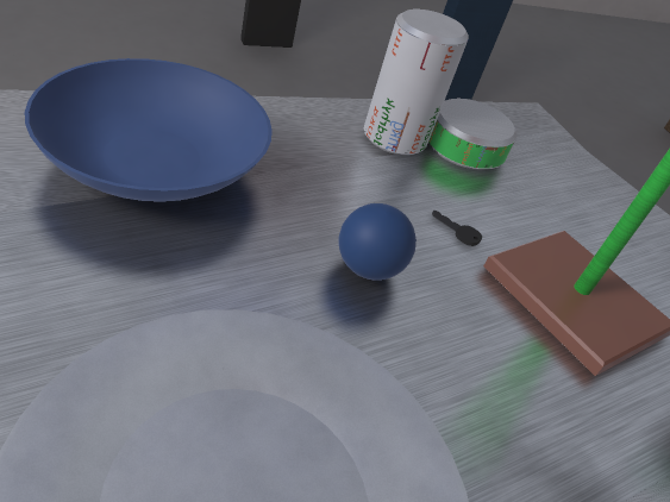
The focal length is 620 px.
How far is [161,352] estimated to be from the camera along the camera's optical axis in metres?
0.364

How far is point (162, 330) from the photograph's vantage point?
1.222 feet

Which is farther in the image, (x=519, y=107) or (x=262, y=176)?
(x=519, y=107)

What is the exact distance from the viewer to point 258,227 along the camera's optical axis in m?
0.484

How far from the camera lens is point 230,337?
38.4 centimetres

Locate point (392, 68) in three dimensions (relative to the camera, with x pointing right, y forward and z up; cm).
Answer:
(5.1, 55.9, 16.5)

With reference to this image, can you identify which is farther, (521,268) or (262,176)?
(262,176)

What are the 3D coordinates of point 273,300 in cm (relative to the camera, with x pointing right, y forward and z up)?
(-4.4, 43.2, -3.5)

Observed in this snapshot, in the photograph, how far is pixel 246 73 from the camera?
2.168 m

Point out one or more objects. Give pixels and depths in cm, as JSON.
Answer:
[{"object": "bowl", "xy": [148, 129], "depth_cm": 54.0}, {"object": "can", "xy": [473, 135], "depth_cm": 59.8}, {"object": "key", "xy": [461, 231], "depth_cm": 53.4}]

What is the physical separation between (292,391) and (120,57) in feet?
6.461

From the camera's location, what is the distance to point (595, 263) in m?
0.473

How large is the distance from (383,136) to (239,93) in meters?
0.144

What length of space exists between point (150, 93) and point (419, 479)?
1.325 ft

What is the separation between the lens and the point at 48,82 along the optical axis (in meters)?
0.489

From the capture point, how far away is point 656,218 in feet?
2.062

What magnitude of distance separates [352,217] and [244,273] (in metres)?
0.088
